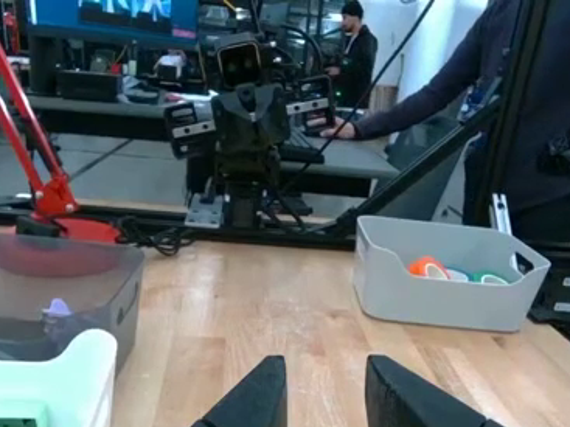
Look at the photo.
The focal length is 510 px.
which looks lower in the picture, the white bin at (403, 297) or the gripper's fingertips the gripper's fingertips
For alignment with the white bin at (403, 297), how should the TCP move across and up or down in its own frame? right by 11.9 cm / down by 13.7 cm
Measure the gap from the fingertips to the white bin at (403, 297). 43.3 cm
